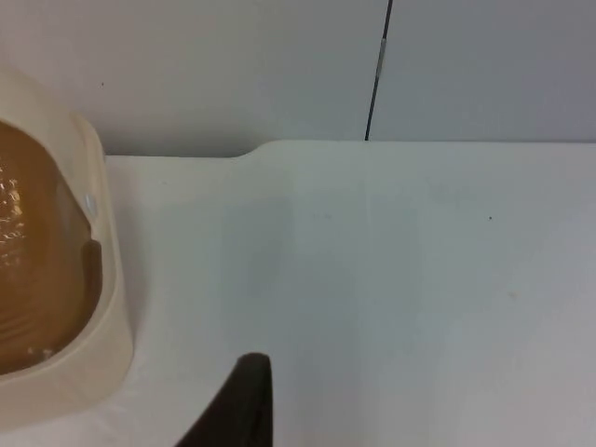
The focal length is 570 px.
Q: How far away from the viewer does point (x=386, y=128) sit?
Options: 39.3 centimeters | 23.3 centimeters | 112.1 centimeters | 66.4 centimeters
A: 66.4 centimeters
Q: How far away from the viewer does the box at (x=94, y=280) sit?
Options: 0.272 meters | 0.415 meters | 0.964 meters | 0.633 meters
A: 0.415 meters
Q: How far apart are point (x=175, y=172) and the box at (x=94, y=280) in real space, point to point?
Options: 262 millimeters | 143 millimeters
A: 262 millimeters
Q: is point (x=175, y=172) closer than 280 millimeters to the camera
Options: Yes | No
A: No
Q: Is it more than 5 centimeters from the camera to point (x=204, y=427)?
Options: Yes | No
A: Yes
